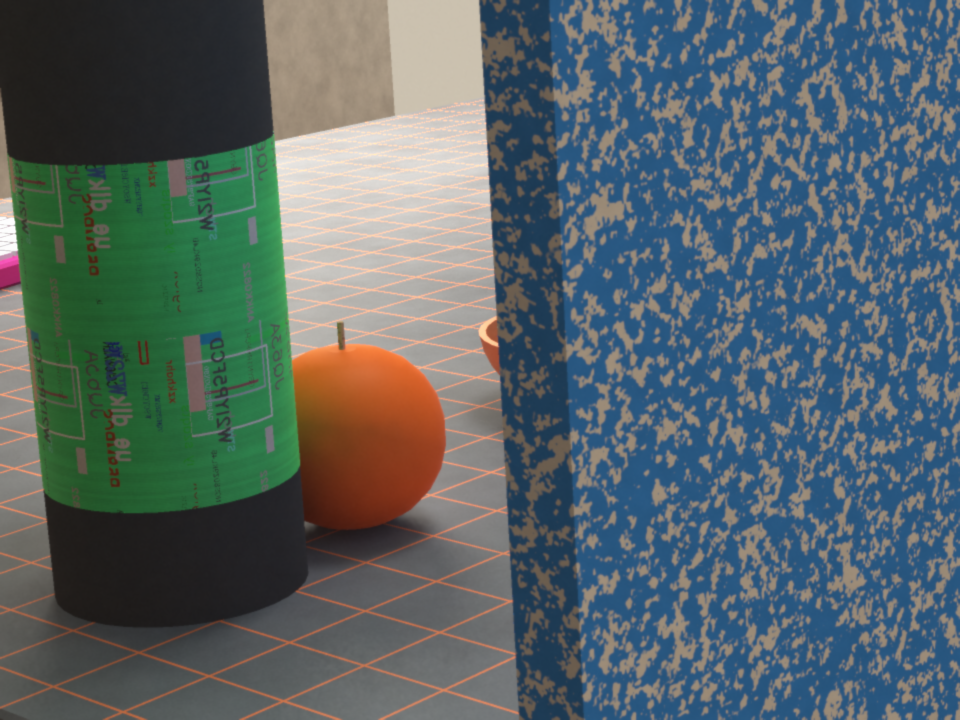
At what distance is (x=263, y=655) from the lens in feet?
2.465

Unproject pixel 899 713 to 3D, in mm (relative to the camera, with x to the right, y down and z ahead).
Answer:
(112, 95, 633)

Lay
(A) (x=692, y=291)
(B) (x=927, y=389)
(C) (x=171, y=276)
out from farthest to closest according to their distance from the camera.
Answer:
(C) (x=171, y=276), (B) (x=927, y=389), (A) (x=692, y=291)

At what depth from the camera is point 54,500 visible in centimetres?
79.0

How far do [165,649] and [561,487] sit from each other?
0.276 meters

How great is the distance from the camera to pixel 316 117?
20.920 ft

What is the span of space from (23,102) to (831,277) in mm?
293

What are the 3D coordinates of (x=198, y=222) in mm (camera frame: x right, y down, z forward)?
(-90, -44, 752)

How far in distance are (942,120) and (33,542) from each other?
410 millimetres

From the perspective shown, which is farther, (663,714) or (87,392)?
(87,392)

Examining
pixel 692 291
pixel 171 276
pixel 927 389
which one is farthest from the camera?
pixel 171 276

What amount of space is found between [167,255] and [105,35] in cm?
7.2

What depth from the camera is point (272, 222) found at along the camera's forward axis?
78.0 centimetres

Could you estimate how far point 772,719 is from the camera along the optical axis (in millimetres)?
588

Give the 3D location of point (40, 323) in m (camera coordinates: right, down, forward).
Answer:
(-0.144, -0.012, 0.772)

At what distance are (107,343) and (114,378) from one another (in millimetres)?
12

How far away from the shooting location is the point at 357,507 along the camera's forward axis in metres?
0.843

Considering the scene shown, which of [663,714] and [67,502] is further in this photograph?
[67,502]

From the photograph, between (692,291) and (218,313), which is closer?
(692,291)

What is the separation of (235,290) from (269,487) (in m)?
0.070

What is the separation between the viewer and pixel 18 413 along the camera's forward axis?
41.42 inches

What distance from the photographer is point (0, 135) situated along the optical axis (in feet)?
17.979

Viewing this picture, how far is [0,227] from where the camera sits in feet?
4.577
